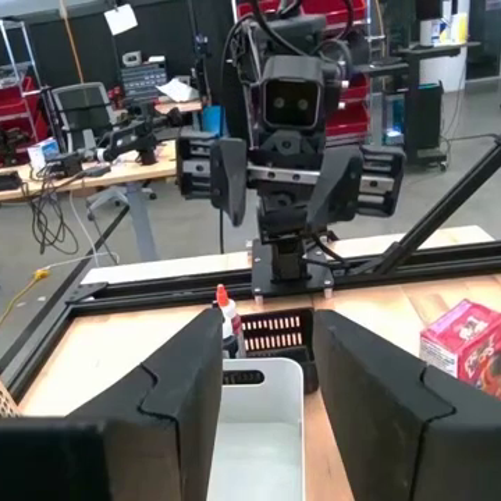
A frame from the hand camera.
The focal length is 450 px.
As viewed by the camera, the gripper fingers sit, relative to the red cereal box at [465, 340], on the left.
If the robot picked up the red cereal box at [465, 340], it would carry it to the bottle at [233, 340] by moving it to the left in the frame.
